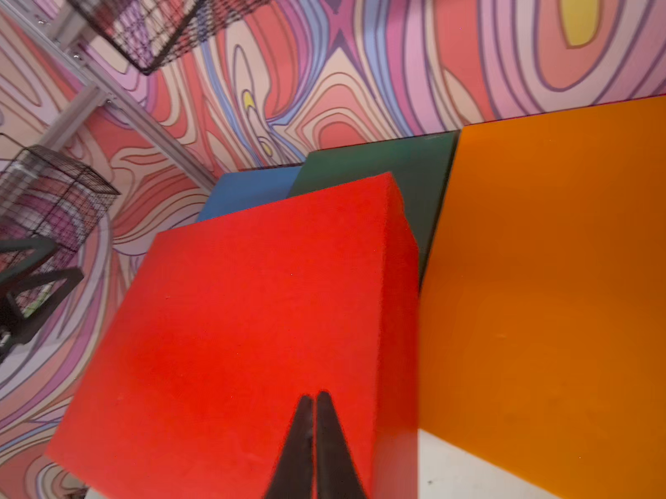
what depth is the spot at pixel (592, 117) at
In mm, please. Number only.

315

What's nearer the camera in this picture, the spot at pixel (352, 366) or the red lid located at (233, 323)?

spot at pixel (352, 366)

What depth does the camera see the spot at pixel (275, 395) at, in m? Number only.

0.195

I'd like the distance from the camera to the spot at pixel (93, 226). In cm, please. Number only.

57.3

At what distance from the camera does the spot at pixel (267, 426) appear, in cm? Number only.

18.7

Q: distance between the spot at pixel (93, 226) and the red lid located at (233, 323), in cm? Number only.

55.1

